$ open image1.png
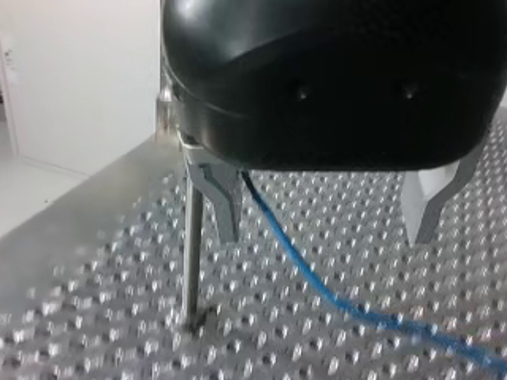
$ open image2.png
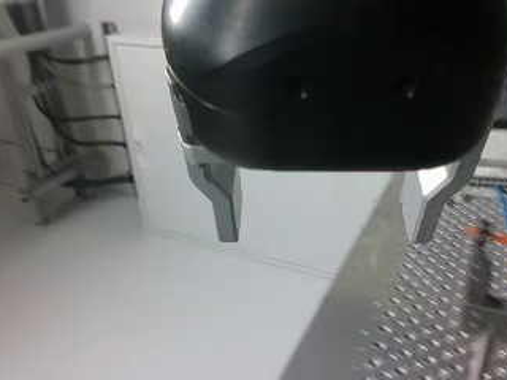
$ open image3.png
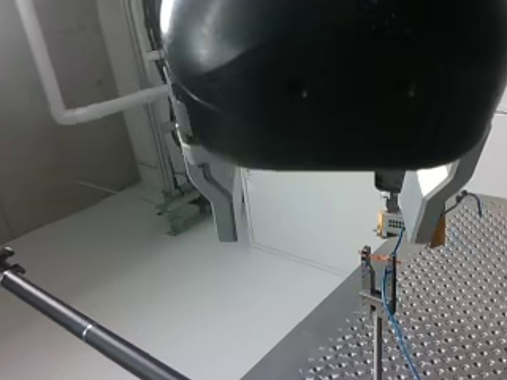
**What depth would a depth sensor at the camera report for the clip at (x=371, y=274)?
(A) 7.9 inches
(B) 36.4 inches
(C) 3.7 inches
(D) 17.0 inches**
D

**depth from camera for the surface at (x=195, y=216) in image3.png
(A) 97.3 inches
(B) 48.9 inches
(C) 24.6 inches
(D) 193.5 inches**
A

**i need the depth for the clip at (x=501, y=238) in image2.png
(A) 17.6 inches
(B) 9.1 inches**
B

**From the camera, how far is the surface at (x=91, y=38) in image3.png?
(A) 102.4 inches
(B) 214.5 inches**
A

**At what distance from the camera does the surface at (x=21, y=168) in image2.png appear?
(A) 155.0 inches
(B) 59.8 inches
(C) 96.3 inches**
C

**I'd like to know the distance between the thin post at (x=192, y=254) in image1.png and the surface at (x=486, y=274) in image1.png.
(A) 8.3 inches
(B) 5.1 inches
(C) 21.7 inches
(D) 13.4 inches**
A

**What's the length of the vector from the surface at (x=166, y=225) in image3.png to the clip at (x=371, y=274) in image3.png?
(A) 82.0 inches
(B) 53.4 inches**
A

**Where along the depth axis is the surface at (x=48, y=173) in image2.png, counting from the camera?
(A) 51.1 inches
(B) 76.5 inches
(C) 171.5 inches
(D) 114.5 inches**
B

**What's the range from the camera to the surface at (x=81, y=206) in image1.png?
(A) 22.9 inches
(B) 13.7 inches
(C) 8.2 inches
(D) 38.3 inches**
B

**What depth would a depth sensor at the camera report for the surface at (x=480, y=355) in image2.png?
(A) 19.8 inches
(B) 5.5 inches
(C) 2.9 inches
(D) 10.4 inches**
D

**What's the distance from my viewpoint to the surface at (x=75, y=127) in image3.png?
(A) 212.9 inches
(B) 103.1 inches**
B

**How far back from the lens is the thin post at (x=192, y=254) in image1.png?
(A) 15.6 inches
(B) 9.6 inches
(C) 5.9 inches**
B

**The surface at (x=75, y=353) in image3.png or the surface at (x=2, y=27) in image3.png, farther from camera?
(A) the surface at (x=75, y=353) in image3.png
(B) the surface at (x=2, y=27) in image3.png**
B

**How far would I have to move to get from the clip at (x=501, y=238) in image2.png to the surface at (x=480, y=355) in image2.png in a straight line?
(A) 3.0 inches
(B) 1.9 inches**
A

